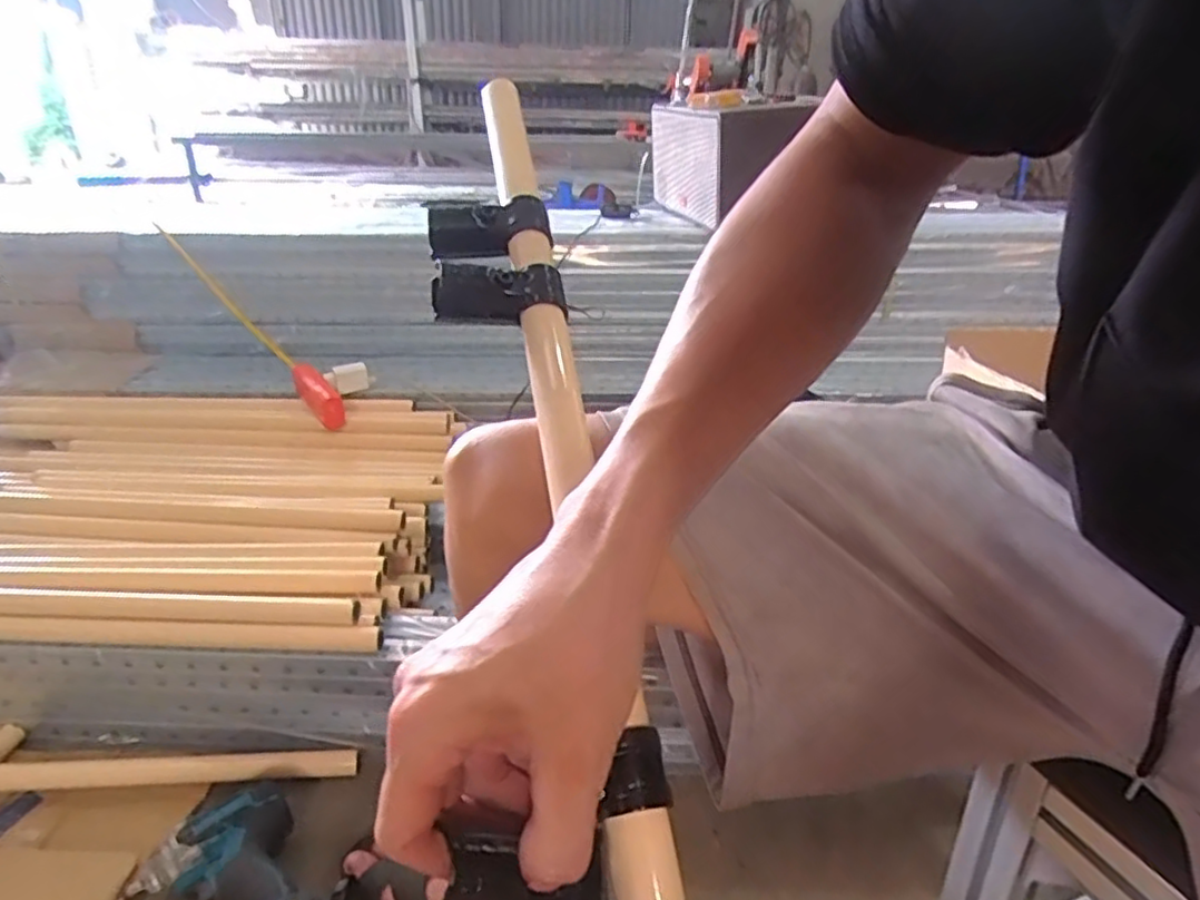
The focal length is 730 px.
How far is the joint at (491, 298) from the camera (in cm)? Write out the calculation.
Edge pixels: (431, 293), (565, 294)
True span ≈ 8.3 cm
Apparent span = √((565 − 431)² + (294 − 293)²) = 134 px
Distance from the camera = focal length × true span ÷ apparent span = 730 × 8.3 ÷ 134 = 45.2 cm
